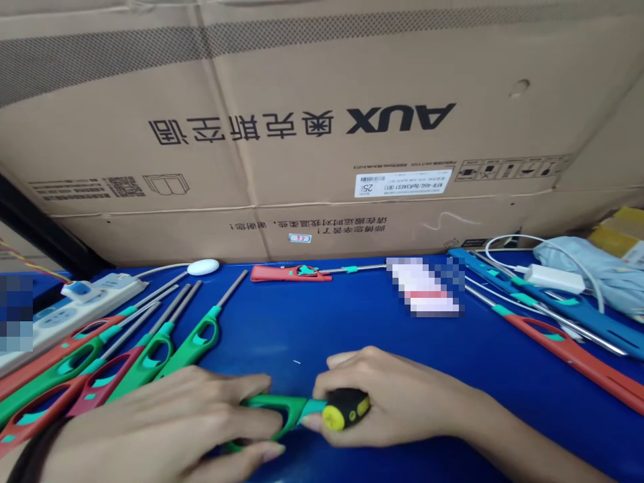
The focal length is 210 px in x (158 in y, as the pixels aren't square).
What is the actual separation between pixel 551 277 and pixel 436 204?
0.837 feet

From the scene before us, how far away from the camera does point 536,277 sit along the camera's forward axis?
1.283ft

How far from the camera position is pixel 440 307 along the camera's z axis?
344mm

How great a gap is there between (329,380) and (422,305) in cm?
23.8

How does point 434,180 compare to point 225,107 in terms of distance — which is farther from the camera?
point 434,180

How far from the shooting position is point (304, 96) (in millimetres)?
258

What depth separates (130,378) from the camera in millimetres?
240

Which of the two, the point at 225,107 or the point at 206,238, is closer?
the point at 225,107

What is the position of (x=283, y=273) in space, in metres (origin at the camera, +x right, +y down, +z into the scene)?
(-0.073, 0.081, 0.401)

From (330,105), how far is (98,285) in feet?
1.734

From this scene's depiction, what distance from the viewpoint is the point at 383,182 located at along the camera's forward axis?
34.2cm

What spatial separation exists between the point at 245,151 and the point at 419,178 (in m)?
0.264

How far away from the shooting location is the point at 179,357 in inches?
10.28

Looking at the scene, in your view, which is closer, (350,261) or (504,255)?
(350,261)

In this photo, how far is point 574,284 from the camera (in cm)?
37.7

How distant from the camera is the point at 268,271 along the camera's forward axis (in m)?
0.402

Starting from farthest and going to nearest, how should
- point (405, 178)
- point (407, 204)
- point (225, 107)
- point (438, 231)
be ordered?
point (438, 231)
point (407, 204)
point (405, 178)
point (225, 107)

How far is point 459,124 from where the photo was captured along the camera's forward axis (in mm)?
287

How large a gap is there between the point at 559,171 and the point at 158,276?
0.754 meters

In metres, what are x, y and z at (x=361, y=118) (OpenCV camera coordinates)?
(0.049, -0.205, 0.276)

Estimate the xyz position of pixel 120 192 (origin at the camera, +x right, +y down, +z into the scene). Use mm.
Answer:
(-324, -103, 329)

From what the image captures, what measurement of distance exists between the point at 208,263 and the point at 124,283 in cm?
14.1

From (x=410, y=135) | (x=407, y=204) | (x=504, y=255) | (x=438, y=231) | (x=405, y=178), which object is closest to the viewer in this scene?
(x=410, y=135)
